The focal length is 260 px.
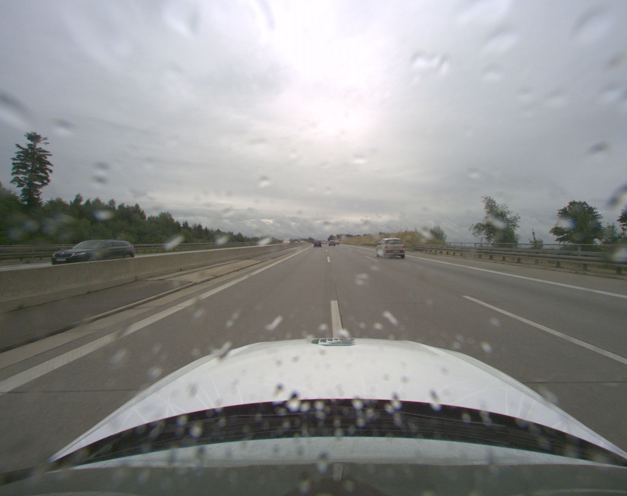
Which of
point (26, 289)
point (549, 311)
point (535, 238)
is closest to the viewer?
point (549, 311)

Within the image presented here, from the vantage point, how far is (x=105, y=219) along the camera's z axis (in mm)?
66572

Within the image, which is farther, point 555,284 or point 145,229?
point 145,229

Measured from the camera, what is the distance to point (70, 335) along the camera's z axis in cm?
484

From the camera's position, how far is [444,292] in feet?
24.3

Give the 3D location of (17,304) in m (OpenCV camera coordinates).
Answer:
(-6.58, 1.22, 6.41)

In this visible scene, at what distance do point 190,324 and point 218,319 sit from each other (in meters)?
0.49

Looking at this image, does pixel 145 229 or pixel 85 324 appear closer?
pixel 85 324

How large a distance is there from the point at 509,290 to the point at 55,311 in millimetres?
11583

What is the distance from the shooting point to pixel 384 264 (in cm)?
1597

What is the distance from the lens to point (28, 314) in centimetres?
615

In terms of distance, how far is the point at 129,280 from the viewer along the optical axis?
32.1 feet

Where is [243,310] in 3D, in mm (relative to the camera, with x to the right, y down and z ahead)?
(-1540, 1376, 6110)

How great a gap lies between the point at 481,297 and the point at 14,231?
6957 cm

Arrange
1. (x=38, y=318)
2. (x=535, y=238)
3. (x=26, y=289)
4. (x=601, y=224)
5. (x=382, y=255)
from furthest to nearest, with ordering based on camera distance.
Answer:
(x=601, y=224) > (x=535, y=238) > (x=382, y=255) > (x=26, y=289) > (x=38, y=318)

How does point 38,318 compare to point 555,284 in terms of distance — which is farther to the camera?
point 555,284

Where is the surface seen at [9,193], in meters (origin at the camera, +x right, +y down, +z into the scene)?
(-56.74, -10.27, 53.15)

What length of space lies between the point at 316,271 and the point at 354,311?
748cm

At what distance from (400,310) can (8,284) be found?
8.61 m

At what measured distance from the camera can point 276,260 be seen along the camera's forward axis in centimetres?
2164

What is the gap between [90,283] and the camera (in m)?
8.28

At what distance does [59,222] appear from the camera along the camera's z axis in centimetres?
5407

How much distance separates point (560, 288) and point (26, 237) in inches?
2895
